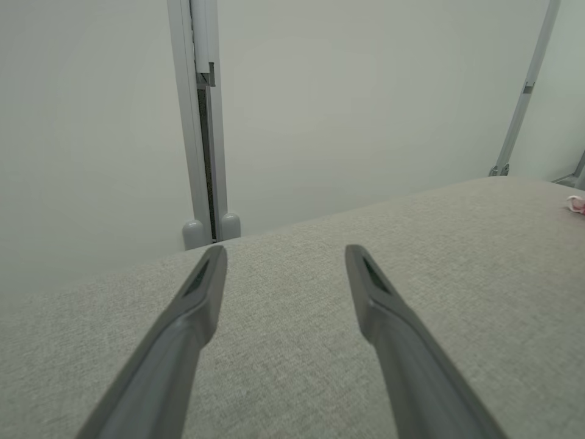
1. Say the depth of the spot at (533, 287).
Close to 21.7 centimeters.
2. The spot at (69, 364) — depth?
It's roughly 15.2 centimeters from the lens.
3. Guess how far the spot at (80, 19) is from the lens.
Roughly 37.4 centimeters from the viewpoint.
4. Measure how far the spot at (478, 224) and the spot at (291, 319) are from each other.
~26.1 centimeters
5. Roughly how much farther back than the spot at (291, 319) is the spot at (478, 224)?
It's 14.7 centimeters deeper.
